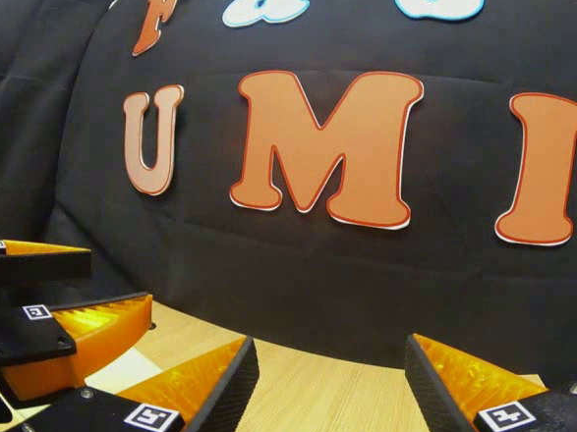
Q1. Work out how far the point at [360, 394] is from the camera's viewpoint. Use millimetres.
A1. ~511 millimetres

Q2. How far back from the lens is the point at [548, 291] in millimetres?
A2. ~414 millimetres

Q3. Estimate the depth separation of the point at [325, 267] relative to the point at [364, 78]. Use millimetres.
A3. ~97 millimetres

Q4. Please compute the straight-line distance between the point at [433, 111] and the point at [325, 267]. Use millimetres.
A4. ~378 millimetres

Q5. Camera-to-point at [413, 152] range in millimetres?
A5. ~484 millimetres

